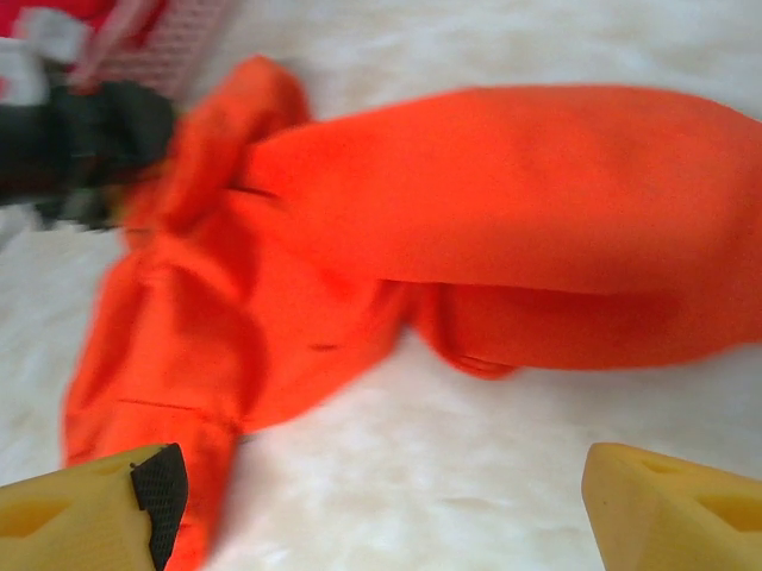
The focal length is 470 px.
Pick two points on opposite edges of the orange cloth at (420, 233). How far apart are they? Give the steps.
Physical span ≈ 38.3 cm
Edges: (77, 373), (728, 109)
Apparent span = √((728 - 77)² + (373 - 109)²) = 702 px
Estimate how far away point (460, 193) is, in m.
0.217
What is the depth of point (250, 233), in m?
0.296
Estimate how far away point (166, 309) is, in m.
0.266
